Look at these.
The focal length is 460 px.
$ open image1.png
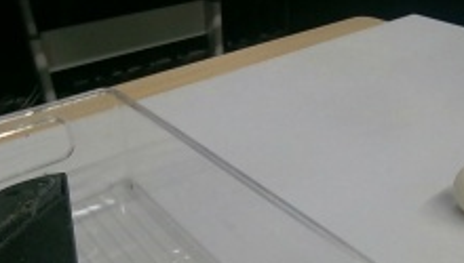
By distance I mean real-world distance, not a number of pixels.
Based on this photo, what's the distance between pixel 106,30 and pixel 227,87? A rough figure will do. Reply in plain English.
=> Just about 1.48 m.
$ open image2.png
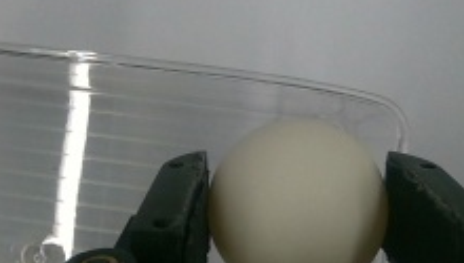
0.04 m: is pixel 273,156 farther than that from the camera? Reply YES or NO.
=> YES
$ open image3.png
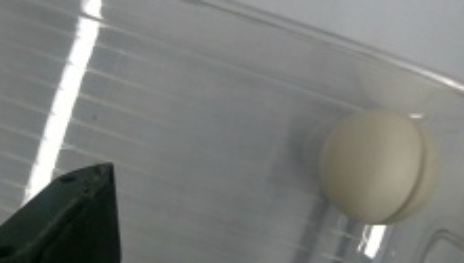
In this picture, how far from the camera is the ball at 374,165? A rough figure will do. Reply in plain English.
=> About 0.14 m.
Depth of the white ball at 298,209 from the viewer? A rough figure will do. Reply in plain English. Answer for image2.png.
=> It's 0.08 m away.
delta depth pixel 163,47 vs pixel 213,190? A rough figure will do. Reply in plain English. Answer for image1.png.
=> That's about 2.11 m.
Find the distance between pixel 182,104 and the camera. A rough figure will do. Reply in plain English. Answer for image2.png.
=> 0.21 m or so.
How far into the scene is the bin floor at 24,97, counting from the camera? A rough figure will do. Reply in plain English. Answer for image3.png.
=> The depth is 0.19 m.
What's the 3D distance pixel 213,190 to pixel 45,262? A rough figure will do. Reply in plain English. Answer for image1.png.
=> About 0.18 m, straight-line.
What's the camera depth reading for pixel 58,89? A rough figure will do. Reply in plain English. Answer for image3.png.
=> It's roughly 0.19 m from the lens.
